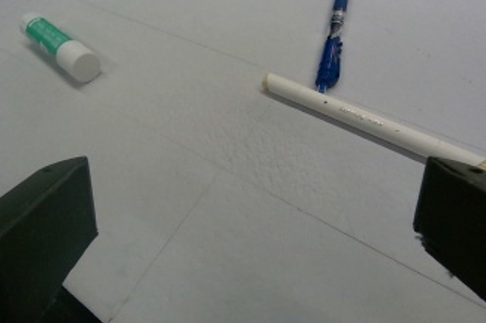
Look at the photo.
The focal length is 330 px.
Suppose the white stick near column 382, row 127 is moved to where the glue stick near column 78, row 60 now sits. Which way does it go in the image, right or left?
left

Suppose the photo fades out column by column, beginning on the left. Is the white stick near column 382, row 127 gone before the middle of the picture?
no

Turning the image 90 degrees counterclockwise, in which half would the glue stick near column 78, row 60 land, top or bottom?
bottom

